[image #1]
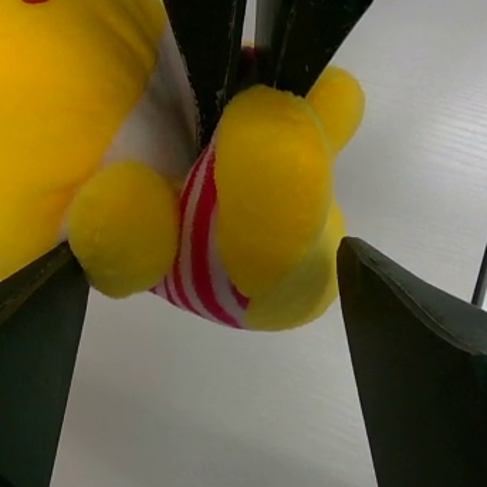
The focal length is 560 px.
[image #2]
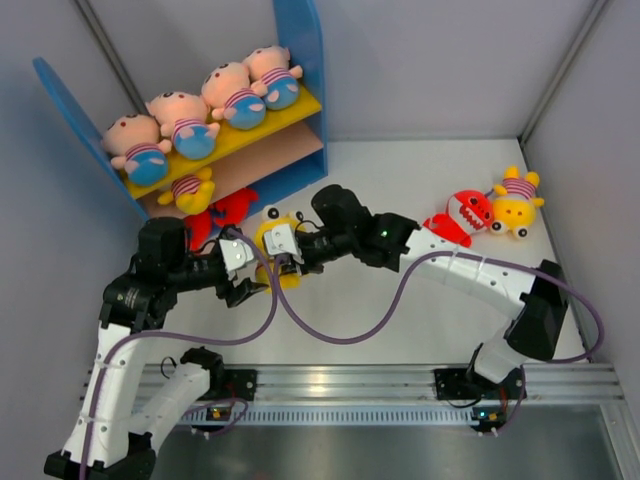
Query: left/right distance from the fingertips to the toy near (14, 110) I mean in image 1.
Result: left: 4.8 centimeters
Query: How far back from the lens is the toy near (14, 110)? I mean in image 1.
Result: about 13.5 centimeters
